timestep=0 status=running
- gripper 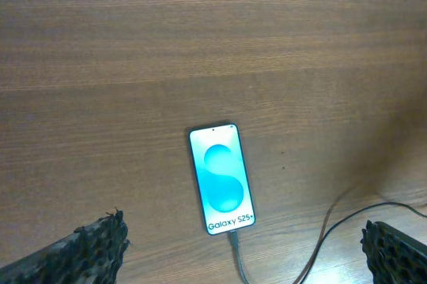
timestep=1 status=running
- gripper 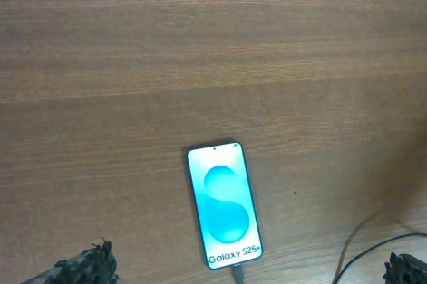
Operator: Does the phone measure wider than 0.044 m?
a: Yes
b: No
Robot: a: Yes
